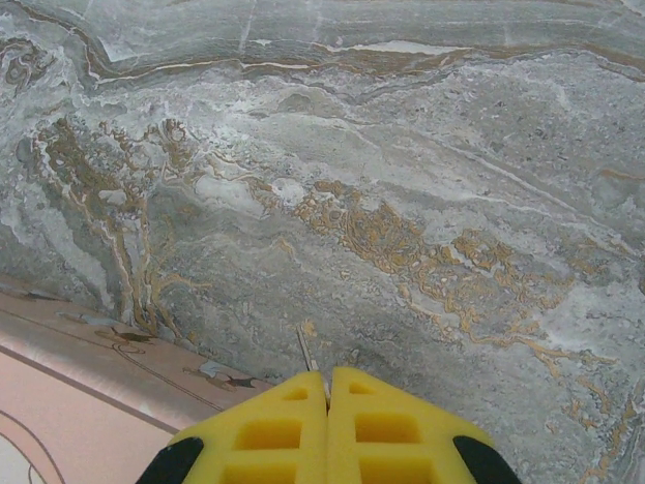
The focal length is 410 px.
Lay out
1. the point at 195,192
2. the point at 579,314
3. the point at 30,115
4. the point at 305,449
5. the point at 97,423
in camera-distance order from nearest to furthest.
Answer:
the point at 305,449
the point at 97,423
the point at 579,314
the point at 195,192
the point at 30,115

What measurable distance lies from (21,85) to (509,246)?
28.3 centimetres

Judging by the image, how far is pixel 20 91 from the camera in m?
0.235

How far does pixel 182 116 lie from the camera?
0.704 ft

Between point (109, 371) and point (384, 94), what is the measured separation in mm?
167

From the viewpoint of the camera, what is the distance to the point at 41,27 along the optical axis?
0.801 ft

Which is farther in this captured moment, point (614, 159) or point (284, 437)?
point (614, 159)

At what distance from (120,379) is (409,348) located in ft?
0.364

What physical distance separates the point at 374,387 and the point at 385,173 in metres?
0.127

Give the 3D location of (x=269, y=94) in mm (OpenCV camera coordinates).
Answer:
(-27, -77, 210)

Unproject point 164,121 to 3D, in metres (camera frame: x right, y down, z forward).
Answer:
(-0.085, -0.065, 0.215)

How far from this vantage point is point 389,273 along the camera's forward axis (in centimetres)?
18.0

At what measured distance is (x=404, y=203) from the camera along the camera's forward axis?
0.186 metres

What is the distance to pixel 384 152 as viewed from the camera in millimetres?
193

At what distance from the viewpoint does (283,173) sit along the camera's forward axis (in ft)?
0.650

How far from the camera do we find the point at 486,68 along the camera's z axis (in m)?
0.195

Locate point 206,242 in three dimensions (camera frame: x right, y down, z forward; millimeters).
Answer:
(-56, 0, 196)

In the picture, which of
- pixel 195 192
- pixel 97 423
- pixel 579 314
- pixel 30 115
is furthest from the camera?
pixel 30 115

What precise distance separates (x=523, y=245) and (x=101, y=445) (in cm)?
16.8

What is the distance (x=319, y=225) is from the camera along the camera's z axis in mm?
189

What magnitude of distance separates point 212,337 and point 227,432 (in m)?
0.124

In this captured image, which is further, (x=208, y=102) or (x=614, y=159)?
(x=208, y=102)

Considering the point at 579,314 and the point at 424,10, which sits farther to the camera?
the point at 424,10
